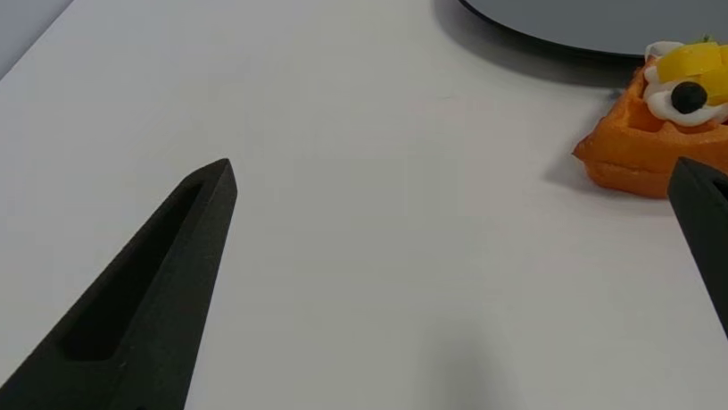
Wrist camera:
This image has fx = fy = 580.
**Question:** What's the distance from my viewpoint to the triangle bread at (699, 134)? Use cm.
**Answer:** That's 23.4 centimeters.

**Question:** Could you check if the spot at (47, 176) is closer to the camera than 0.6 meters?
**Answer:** Yep

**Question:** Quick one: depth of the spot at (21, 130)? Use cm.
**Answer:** The depth is 35.9 centimeters.

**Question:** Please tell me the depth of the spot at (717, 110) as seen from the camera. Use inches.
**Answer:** I'd say 9.4 inches.

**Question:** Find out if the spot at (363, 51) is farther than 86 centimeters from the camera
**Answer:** Nope

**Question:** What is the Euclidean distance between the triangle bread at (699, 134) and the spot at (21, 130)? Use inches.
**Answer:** Straight line: 14.5 inches.

